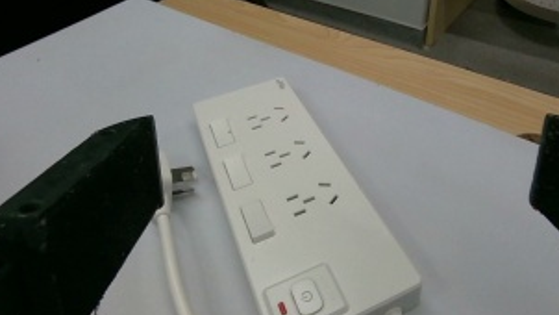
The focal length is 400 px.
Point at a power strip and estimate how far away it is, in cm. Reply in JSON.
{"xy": [332, 273], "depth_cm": 22.0}
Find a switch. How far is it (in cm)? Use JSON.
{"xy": [219, 126], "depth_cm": 31.7}
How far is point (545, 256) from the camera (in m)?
0.244
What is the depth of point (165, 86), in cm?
41.1
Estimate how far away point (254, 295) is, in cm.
21.5
